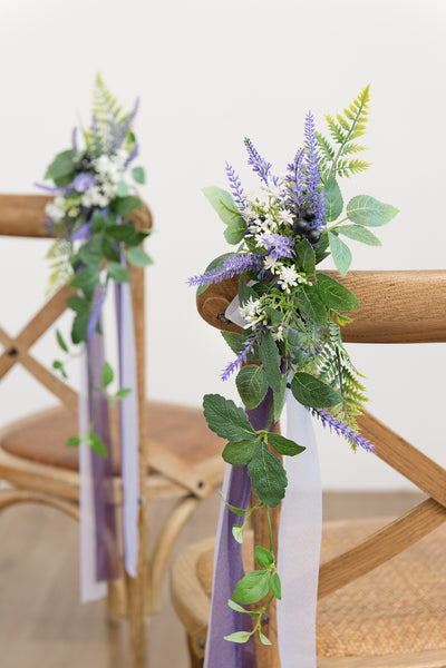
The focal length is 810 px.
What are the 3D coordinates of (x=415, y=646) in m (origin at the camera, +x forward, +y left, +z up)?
(0.84, -0.20, -0.32)

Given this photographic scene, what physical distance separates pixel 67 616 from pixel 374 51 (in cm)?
220

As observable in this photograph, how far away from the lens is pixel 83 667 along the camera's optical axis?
5.95ft

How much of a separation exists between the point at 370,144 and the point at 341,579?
8.34ft

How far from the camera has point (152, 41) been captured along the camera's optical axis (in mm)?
3012

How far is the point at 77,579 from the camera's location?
2250 mm

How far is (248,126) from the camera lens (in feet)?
10.1

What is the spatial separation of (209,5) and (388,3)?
25.7 inches

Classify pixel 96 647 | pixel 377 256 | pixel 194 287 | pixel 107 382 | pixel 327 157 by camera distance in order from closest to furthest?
pixel 327 157 → pixel 107 382 → pixel 96 647 → pixel 194 287 → pixel 377 256

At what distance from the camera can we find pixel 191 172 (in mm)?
3102

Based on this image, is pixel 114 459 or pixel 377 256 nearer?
pixel 114 459

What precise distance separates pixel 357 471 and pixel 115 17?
1.96m

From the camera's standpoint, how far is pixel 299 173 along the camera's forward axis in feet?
2.17

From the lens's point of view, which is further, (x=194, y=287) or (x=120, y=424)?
(x=194, y=287)

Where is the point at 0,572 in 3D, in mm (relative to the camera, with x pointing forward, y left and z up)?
(2279, 623, -670)

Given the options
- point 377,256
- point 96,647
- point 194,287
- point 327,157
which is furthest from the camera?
point 377,256

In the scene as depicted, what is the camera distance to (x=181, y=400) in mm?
3258

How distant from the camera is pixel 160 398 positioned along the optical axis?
3.26 m

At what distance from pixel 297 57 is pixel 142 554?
210 centimetres

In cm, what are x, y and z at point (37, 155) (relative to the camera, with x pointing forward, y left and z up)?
(307, 70, 68)

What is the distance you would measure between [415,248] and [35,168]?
1473mm

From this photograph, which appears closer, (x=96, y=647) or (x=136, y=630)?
(x=136, y=630)

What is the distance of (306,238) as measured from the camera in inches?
25.7
